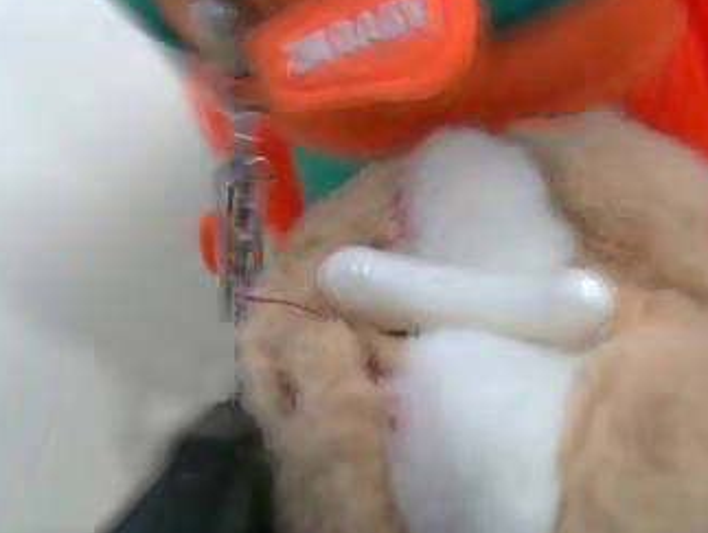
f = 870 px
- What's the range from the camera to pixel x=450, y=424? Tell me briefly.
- Estimated at 66 mm.
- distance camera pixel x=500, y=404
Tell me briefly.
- Maybe 67 mm.
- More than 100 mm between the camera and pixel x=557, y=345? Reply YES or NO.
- NO
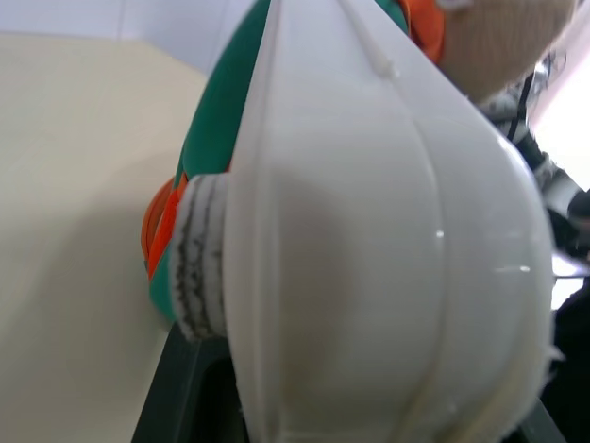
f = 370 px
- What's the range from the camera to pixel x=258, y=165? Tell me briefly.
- Estimated at 65 mm.
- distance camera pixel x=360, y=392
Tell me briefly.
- Maybe 65 mm.
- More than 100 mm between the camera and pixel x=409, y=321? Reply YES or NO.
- NO
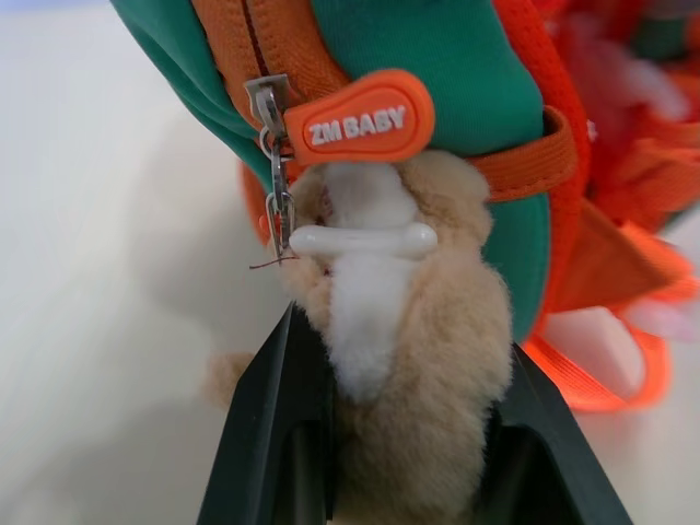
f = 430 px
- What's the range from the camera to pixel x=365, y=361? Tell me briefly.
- Estimated at 63 mm.
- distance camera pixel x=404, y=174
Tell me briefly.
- Maybe 77 mm.
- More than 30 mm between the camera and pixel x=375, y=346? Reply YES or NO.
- YES
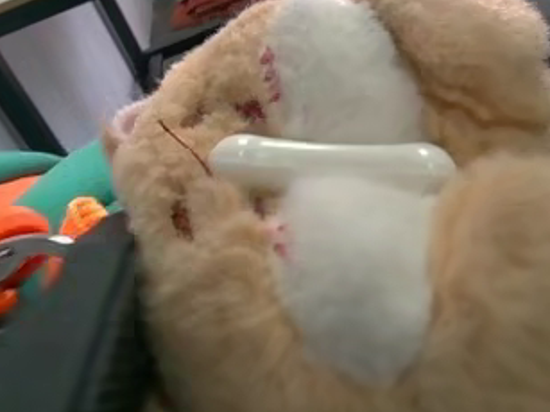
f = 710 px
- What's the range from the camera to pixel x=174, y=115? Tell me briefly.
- Estimated at 92 mm.
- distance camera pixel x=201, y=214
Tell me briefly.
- Maybe 82 mm.
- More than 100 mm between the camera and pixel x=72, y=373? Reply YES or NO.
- NO
